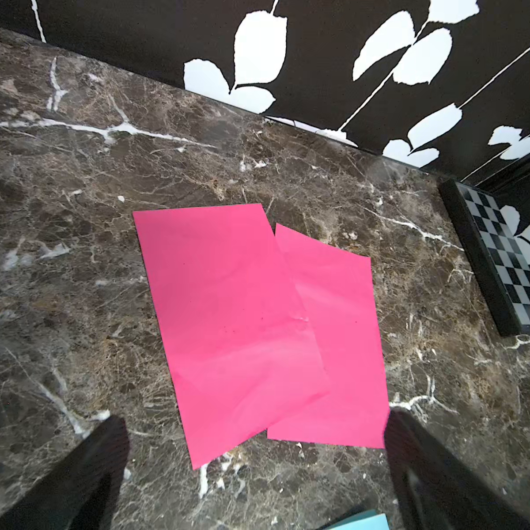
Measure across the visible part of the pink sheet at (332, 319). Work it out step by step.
Real size ~ 20.9 cm
Edges: (327, 443), (335, 248)
Size in the image = sqrt((335 - 327)**2 + (443 - 248)**2) = 195 px
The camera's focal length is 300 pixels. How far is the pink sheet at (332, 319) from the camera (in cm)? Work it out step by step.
Distance from the camera = focal length * real size / size in the image = 300 * 20.9 / 195 = 32.2 cm
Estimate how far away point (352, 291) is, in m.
0.371
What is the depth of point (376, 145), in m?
0.569
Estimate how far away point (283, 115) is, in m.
0.480
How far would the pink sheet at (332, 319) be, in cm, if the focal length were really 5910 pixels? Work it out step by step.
Distance from the camera = focal length * real size / size in the image = 5910 * 20.9 / 195 = 633.4 cm
